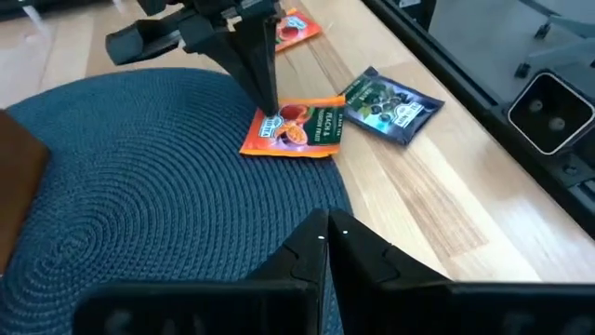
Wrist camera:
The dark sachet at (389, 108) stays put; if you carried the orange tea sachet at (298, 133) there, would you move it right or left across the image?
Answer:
right
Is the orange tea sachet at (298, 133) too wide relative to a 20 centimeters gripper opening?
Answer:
No
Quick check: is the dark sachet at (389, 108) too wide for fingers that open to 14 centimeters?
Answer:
No
